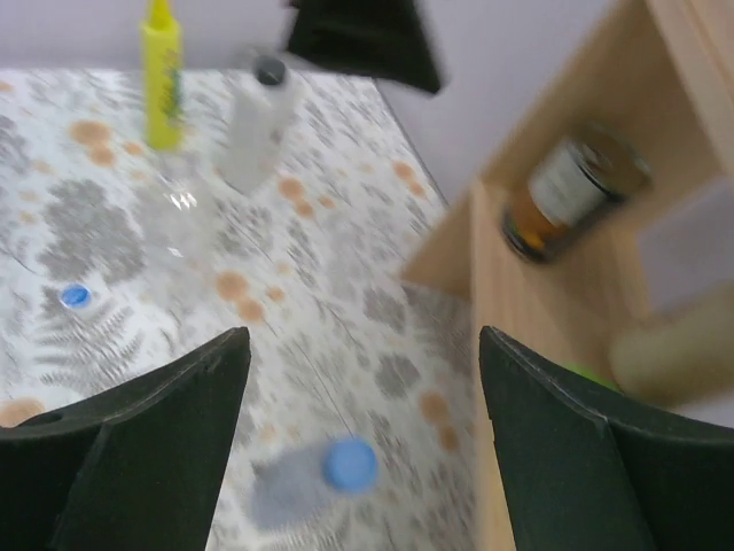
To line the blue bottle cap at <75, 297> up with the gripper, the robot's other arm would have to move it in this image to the right.
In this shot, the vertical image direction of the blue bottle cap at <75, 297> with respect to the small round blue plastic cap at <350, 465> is up.
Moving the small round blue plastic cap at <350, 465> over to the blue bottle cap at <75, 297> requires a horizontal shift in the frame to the left.
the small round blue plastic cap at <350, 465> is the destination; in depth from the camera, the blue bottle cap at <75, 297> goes closer
